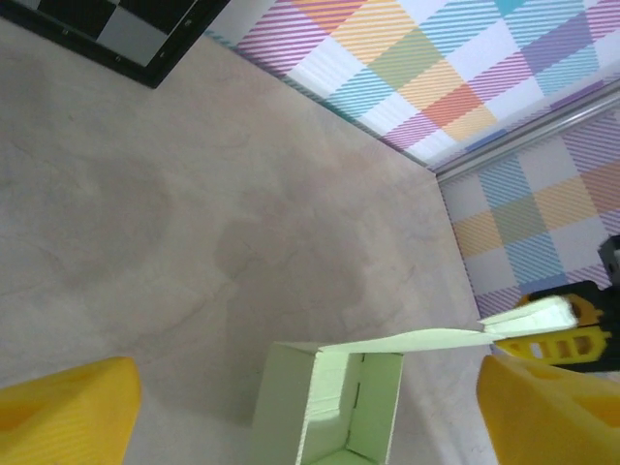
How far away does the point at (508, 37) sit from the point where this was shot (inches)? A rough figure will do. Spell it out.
twenty-two inches
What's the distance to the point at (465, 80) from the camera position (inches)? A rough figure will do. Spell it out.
twenty-five inches
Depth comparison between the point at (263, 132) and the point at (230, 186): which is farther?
the point at (263, 132)
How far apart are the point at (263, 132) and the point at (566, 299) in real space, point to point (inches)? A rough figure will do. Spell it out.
thirteen inches
